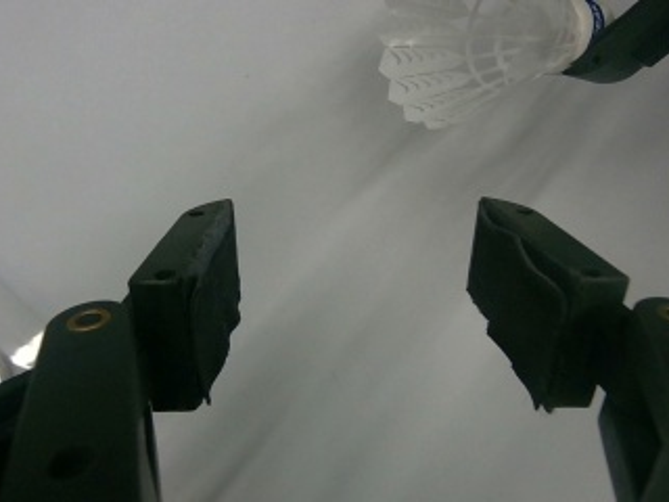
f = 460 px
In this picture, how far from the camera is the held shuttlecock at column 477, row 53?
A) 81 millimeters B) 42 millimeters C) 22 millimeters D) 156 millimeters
D) 156 millimeters
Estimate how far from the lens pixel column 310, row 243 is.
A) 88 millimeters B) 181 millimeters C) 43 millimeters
B) 181 millimeters
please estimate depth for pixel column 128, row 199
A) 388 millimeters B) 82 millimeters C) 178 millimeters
C) 178 millimeters
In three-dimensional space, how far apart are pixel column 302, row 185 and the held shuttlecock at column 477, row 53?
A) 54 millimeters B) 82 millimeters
B) 82 millimeters
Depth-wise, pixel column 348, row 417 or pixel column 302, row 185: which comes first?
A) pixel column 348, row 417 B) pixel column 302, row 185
A) pixel column 348, row 417
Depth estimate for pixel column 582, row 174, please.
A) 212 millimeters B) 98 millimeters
A) 212 millimeters
